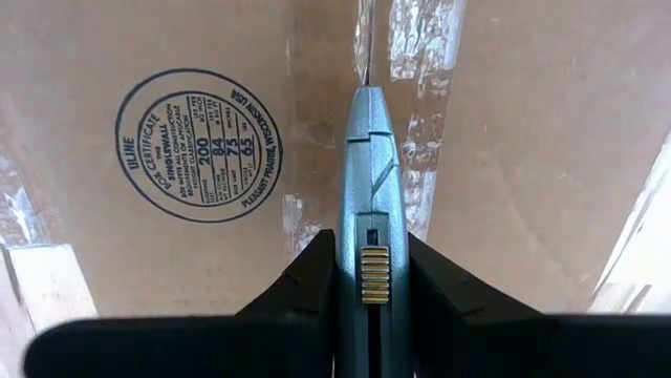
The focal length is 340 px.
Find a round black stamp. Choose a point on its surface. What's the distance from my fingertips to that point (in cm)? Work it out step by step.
Where the fingertips would meet: at (367, 244), depth: about 10.9 cm
Round black stamp: at (199, 141), depth: about 11.3 cm
Ahead = object depth - fingertip depth = 11.3 - 10.9 = 0.4 cm
Right of the fingertips: about -5.5 cm
Down from the fingertips: about -3.4 cm
Distance = sqrt(ahead^2 + right^2 + down^2) = sqrt(0.4^2 + (-5.5)^2 + (-3.4)^2) = 6.5 cm
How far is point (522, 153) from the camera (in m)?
0.127
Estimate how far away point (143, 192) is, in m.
0.119
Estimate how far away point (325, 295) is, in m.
0.066
